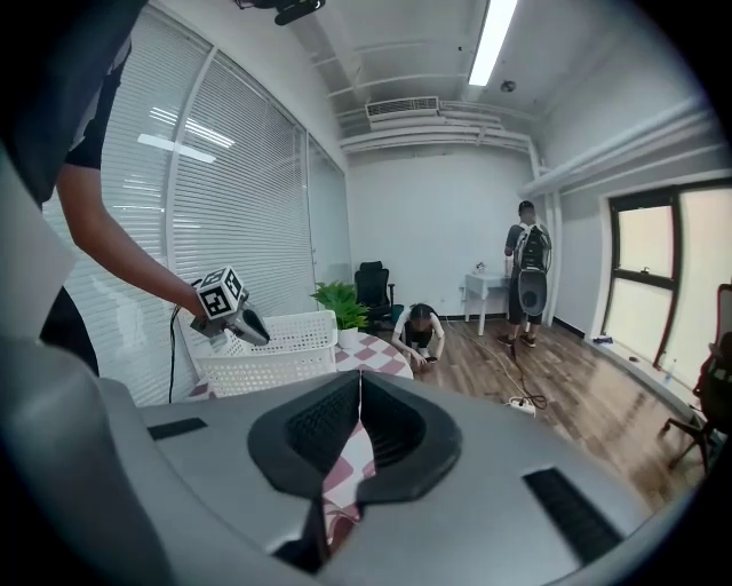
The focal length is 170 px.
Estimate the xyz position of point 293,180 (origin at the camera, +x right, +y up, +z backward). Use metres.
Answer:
(-0.557, 0.865, -1.196)

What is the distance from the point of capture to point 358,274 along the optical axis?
8.707 ft

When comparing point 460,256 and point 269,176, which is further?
point 460,256

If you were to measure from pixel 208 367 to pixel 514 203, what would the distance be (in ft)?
11.719

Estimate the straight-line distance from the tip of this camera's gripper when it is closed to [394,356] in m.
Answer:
0.591

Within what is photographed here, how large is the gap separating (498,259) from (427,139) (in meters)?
2.056

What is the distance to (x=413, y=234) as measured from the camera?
2513 millimetres

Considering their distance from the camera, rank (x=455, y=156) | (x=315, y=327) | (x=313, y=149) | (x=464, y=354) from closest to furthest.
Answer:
(x=315, y=327)
(x=313, y=149)
(x=464, y=354)
(x=455, y=156)

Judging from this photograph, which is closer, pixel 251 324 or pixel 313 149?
pixel 251 324

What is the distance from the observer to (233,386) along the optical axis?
0.310 metres

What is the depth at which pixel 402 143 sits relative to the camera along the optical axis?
2.024 m

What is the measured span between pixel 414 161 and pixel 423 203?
27.69 inches

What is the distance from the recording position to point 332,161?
75.45 inches

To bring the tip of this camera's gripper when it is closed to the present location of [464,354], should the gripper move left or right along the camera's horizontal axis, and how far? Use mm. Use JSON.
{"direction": "right", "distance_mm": 1133}

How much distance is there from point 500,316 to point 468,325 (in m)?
0.684

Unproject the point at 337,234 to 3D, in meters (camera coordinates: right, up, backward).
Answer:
(-0.321, 0.691, -2.124)

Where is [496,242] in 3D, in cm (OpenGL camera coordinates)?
(205.9, 71.7, -223.4)

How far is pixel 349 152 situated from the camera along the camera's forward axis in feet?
7.368

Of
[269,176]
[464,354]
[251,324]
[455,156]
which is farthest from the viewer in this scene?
[455,156]

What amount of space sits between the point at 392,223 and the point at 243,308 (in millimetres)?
2533

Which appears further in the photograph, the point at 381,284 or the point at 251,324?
the point at 381,284

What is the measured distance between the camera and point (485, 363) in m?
1.471

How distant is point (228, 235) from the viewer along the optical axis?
704 millimetres

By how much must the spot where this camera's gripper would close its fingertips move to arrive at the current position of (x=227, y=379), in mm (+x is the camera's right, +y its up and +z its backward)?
(-298, -151, -196)

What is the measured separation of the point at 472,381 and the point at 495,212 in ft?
7.967

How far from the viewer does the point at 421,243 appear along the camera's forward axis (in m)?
2.514

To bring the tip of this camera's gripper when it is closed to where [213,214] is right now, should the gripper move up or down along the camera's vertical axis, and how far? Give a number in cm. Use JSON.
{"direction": "up", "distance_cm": 39.4}
